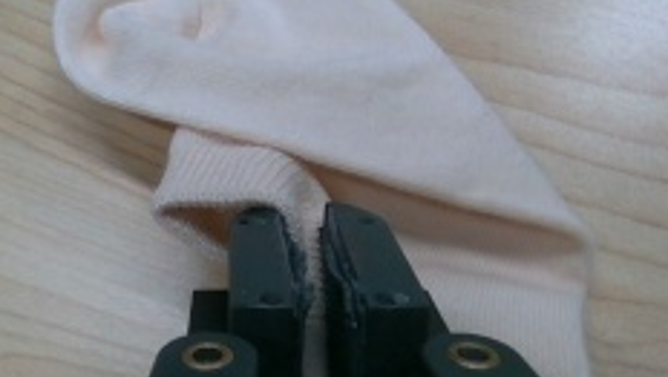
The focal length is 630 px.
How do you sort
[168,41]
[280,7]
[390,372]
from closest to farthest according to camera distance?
[390,372], [168,41], [280,7]

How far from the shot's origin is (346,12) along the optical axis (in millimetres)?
142

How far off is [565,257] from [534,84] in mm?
59

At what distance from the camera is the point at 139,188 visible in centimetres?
12.8

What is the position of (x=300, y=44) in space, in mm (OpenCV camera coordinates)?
(-7, -30, 134)

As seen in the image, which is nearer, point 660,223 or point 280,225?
point 280,225

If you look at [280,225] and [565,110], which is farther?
[565,110]

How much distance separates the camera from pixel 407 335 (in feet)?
0.245

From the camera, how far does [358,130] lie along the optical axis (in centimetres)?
10.7

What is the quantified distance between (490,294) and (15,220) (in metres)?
0.093

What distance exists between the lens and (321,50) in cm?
13.2

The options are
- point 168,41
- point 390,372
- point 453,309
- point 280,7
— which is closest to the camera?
point 390,372

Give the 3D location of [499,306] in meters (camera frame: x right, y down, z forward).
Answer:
(0.024, 0.018, 0.096)

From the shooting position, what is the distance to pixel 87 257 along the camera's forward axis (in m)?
0.118

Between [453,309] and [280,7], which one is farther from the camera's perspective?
[280,7]

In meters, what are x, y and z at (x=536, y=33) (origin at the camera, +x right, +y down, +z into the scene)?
(0.047, -0.036, 0.157)

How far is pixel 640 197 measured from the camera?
0.429 ft

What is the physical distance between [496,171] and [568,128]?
0.045m

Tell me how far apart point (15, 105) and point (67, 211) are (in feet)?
0.118

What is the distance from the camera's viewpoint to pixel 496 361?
72 mm

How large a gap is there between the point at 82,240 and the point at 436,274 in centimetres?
7.0

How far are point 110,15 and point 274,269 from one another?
82 mm

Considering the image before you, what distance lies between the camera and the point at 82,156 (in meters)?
0.133
